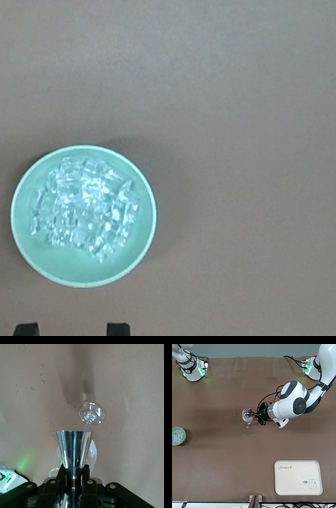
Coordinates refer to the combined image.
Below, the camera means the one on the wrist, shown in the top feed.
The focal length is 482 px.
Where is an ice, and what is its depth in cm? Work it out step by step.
Pixel: (82, 215)
Opposite edges: (45, 186), (130, 229)
Size in pixels = sqrt((130 - 45)^2 + (229 - 186)^2) = 95 px
True size ≈ 9.3 cm
Depth = focal length * true size / size in pixels = 482 * 9.3 / 95 = 47.2 cm
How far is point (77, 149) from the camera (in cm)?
43.5
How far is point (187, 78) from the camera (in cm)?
47.6
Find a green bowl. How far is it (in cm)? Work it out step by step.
Pixel: (24, 236)
Opposite edges: (10, 216), (156, 216)
Size in pixels = 156 - 10 = 146 px
True size ≈ 13.5 cm
Depth = focal length * true size / size in pixels = 482 * 13.5 / 146 = 44.6 cm
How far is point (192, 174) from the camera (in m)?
0.493
